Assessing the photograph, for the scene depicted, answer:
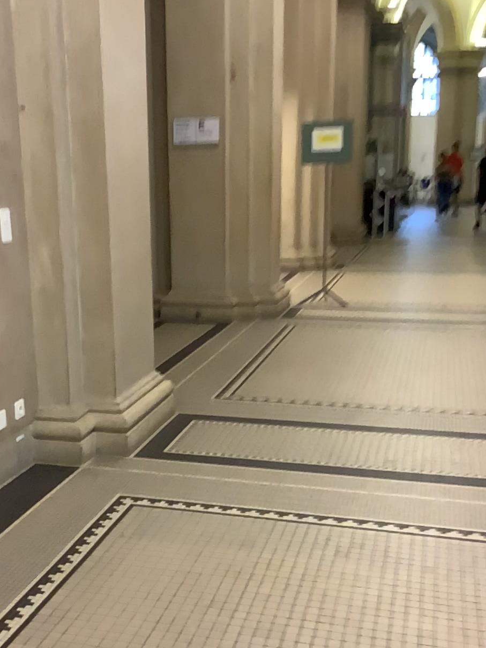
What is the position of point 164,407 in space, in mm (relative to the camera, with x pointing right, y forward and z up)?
(-445, 4852, -474)

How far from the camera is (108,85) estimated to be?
4218mm

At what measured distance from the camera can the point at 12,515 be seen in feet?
11.3

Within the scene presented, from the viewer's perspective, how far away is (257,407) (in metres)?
4.88

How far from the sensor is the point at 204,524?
341 cm

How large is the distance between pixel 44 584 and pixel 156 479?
3.42 ft

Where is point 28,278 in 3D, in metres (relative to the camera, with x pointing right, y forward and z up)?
(-1.02, 4.06, 0.22)

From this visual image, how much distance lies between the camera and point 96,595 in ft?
9.19

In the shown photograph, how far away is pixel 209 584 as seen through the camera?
290 centimetres

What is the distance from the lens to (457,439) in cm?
441

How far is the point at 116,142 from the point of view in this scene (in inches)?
171

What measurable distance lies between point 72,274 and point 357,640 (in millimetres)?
2284

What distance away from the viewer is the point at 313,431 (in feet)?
14.8

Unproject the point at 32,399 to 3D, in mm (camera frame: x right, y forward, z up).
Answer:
(-1033, 4141, -368)
